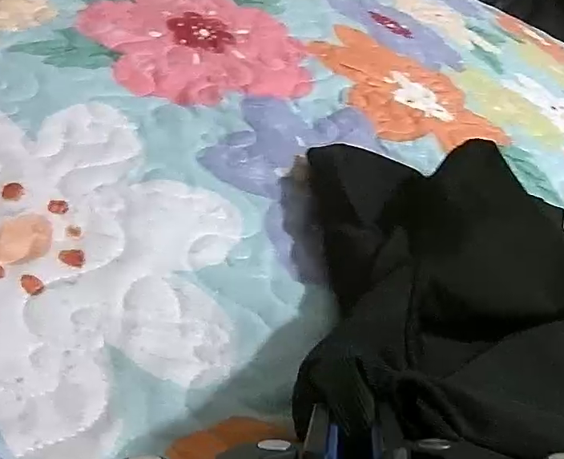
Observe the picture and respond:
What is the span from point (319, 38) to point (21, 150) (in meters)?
0.264

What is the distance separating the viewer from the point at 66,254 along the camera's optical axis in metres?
0.210

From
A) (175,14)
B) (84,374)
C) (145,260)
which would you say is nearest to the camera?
(84,374)

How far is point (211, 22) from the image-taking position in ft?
1.297

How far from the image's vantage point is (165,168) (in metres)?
0.267

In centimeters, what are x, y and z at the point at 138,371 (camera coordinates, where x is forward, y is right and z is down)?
(18.7, -4.7, 4.5)

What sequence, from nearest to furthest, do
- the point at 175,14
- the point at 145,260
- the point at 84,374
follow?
the point at 84,374 < the point at 145,260 < the point at 175,14

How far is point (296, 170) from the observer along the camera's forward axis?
30.3 cm

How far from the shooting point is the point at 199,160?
0.279 metres

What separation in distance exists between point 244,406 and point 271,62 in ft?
0.831

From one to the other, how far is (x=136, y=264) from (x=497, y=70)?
0.507 meters

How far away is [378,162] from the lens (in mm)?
291

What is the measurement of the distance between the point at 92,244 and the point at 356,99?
0.746ft

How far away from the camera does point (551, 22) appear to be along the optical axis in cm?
115.7

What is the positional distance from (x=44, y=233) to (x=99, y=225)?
23 millimetres

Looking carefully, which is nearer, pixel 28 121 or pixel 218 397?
pixel 218 397

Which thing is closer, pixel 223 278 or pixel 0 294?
pixel 0 294

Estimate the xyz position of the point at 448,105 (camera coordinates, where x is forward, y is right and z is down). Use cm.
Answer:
(44.9, 12.7, -9.8)

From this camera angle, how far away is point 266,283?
0.238 m

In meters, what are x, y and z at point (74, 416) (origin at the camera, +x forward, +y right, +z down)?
(0.166, -0.063, 0.054)

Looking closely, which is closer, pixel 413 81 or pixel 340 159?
pixel 340 159

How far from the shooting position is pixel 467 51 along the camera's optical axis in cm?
60.5

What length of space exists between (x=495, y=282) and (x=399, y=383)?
88 millimetres
